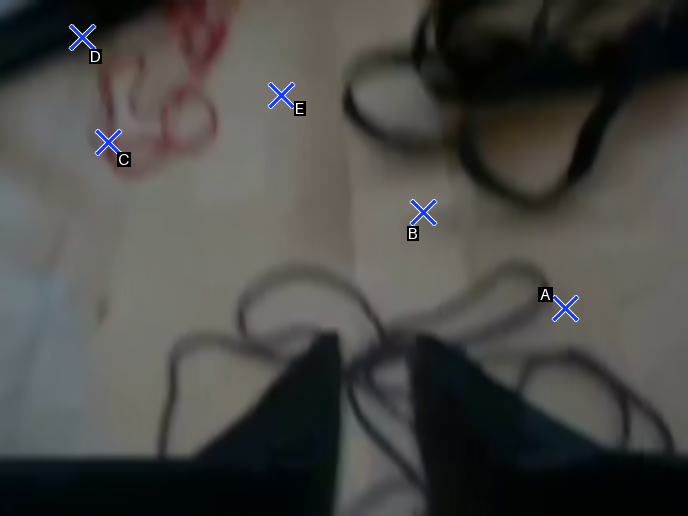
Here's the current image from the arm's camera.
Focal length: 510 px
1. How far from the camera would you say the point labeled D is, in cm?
38.8 centimetres
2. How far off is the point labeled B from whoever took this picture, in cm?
21.6 centimetres
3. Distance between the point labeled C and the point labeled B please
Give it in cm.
21.7 centimetres
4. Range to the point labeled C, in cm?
31.8 centimetres
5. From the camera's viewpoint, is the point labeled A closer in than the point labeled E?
yes
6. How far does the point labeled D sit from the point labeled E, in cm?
21.6 centimetres
